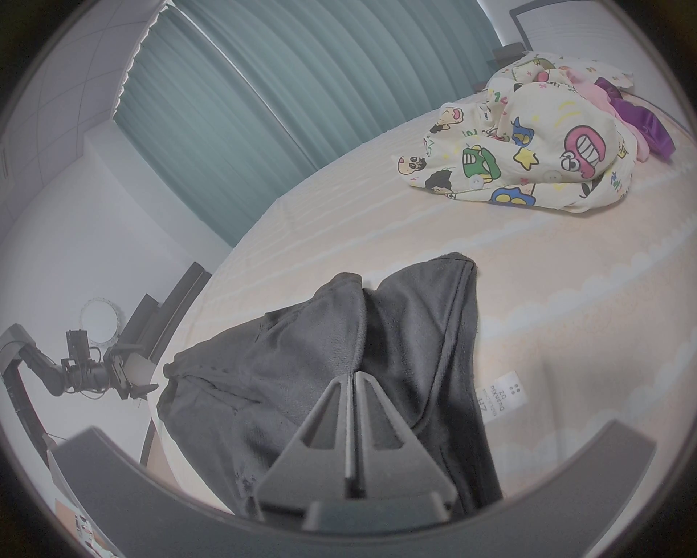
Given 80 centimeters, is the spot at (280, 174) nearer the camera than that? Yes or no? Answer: No
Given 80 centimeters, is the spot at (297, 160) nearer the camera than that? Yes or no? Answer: No
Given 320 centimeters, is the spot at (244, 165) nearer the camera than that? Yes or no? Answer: Yes
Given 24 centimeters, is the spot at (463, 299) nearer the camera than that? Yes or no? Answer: Yes
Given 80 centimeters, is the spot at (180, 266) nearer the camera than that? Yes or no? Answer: No
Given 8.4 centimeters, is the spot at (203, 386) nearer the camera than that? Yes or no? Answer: No
